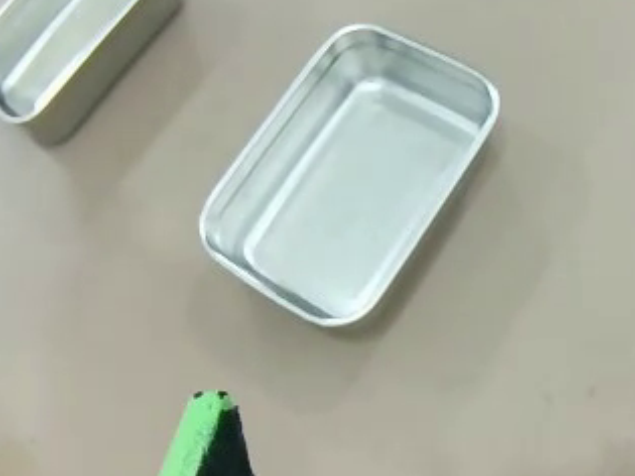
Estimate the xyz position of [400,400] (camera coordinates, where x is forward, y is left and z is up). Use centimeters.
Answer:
(43.7, -4.9, -9.9)

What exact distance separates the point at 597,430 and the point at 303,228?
9.03 inches

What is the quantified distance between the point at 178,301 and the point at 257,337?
0.211 ft

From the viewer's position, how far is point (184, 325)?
0.49 meters

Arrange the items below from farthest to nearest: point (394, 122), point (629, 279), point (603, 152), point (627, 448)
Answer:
point (394, 122), point (603, 152), point (629, 279), point (627, 448)

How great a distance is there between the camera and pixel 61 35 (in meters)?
0.61

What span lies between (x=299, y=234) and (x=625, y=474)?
10.18 inches

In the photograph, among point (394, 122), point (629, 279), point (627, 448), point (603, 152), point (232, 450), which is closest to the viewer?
point (232, 450)

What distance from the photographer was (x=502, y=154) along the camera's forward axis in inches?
18.67

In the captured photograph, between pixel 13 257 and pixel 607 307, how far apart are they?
0.44 metres

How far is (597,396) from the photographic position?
407 millimetres

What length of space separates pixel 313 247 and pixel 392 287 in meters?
0.06

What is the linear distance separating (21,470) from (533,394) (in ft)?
1.18

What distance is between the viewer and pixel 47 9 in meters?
0.61

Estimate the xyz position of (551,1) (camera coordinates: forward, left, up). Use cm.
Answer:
(50.5, -17.0, 17.7)

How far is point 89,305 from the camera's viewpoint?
0.51 metres

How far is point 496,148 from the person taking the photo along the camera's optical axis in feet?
1.56

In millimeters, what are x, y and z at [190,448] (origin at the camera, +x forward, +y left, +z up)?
(116, 22, -34)

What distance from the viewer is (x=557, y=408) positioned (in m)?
0.41

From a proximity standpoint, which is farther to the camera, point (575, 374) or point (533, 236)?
point (533, 236)

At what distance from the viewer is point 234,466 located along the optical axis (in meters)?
0.13

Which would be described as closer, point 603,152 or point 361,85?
point 603,152

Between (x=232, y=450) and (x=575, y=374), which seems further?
(x=575, y=374)
